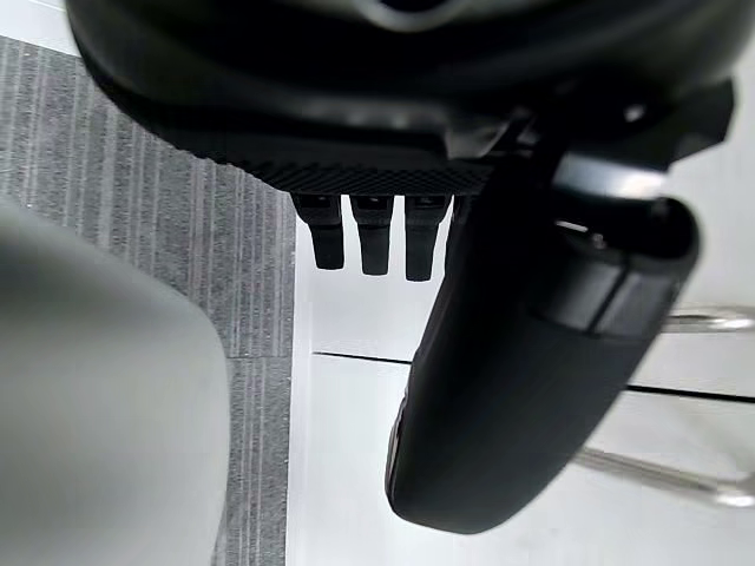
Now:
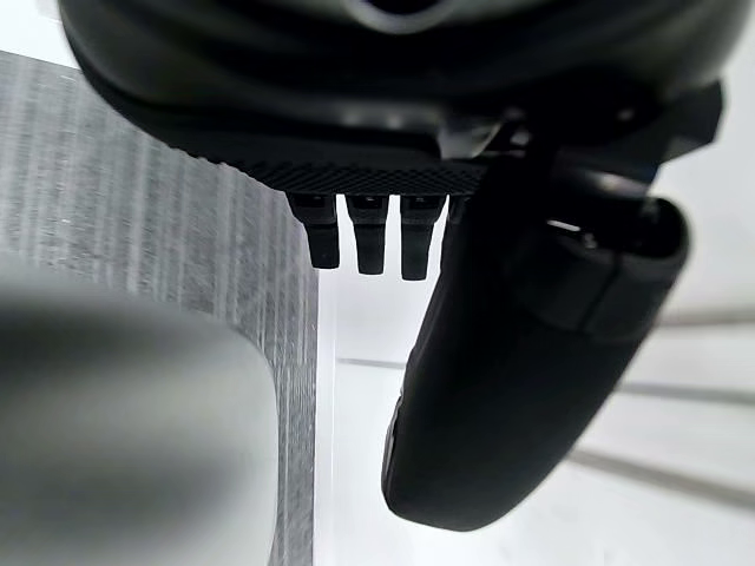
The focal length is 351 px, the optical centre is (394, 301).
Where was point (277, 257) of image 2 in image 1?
[253, 248]
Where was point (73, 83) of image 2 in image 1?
[37, 61]
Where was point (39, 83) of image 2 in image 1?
[4, 61]
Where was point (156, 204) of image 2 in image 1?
[125, 190]
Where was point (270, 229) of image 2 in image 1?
[246, 219]
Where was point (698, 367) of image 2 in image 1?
hidden
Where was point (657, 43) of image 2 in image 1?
on the gripper
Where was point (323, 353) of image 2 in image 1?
[299, 345]
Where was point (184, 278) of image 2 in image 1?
[155, 268]
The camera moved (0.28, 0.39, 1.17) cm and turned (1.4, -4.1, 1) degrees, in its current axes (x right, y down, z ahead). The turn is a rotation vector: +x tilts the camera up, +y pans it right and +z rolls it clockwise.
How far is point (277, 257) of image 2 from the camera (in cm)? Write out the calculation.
Same point in image 1: (253, 248)
Lens distortion: small
With the camera's turn undone = (253, 248) rotated by (-1.4, 4.1, -1) degrees = (281, 260)
Shift in x = 281 - 277 = 4 px, too small to triangulate
Estimated depth ≈ 60.1 cm
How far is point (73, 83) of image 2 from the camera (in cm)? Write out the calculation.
Same point in image 1: (37, 61)
Lens distortion: too large to triangulate
Estimated depth ≈ 47.0 cm
